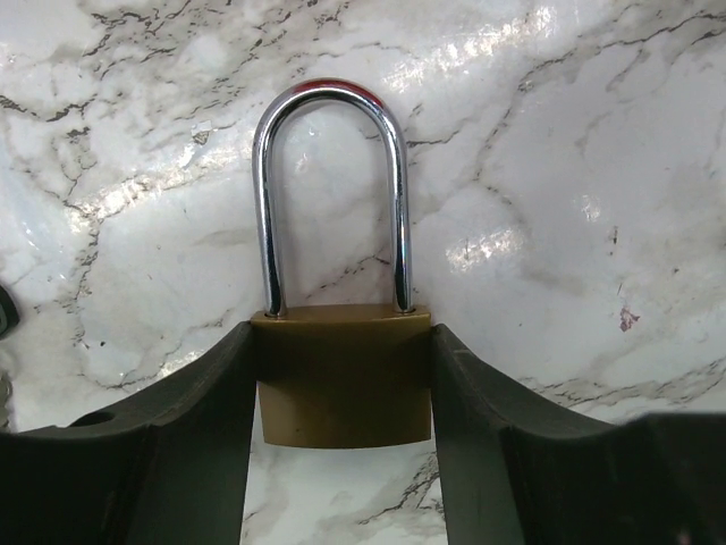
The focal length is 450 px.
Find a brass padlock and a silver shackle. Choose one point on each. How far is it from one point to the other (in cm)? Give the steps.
Brass padlock: pixel (344, 374), depth ≈ 14.0 cm
Silver shackle: pixel (319, 90), depth ≈ 13.2 cm
Offset across the image ≈ 8.6 cm
Depth offset = 14.0 - 13.2 = 0.8 cm
Total distance = √(offset across the image² + depth offset²) = √(8.6² + 0.8²) = 8.6 cm
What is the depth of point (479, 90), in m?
0.14
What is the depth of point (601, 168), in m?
0.14
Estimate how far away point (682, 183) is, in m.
0.14
